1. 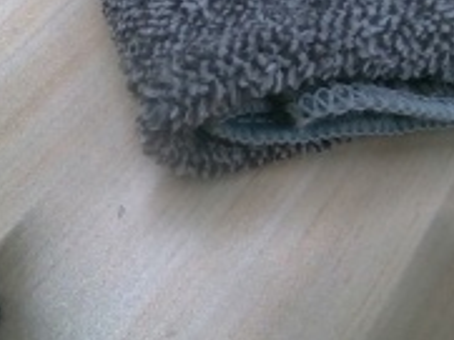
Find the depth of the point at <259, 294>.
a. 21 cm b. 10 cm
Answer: b
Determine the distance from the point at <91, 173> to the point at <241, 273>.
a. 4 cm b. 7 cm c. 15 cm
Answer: a
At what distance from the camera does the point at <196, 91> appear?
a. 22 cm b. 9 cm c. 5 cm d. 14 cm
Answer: b
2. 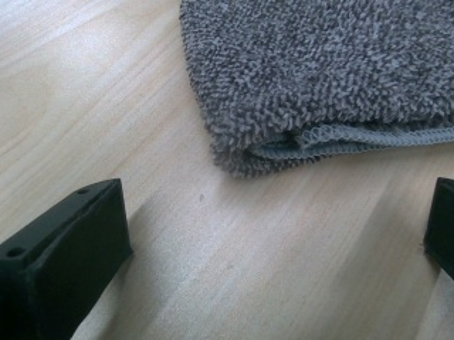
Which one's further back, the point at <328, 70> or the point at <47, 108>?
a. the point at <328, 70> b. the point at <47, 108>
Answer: b
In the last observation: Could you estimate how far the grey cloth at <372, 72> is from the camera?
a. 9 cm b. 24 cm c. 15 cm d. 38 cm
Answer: a
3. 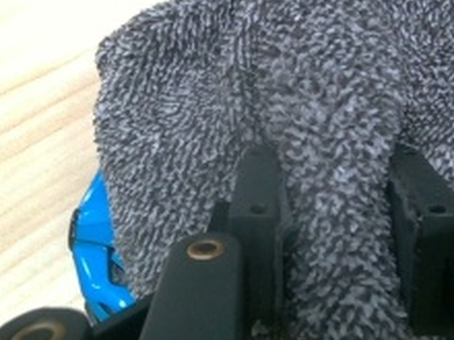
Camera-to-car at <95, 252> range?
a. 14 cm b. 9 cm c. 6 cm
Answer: a
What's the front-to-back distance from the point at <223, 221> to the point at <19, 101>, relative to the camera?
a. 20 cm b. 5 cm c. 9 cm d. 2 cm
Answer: c
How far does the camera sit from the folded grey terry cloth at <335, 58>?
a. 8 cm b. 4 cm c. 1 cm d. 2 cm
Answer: a
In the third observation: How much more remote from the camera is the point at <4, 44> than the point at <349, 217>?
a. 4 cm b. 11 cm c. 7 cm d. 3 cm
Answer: b
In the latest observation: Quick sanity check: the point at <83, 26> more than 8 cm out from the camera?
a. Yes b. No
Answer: a
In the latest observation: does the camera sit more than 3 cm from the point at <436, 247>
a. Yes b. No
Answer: a
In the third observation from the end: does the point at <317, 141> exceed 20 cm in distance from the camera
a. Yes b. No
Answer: b
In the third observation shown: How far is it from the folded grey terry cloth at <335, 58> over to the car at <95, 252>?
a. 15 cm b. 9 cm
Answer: b
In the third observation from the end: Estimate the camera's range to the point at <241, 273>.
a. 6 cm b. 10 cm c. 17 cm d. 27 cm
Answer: b
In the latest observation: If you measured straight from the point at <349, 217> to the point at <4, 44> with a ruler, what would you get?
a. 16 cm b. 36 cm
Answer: a
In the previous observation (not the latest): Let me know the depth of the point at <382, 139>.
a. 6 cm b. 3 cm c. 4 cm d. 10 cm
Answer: d
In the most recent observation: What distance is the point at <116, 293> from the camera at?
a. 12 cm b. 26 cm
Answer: a
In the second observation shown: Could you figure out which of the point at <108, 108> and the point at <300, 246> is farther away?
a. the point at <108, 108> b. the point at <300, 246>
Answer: a
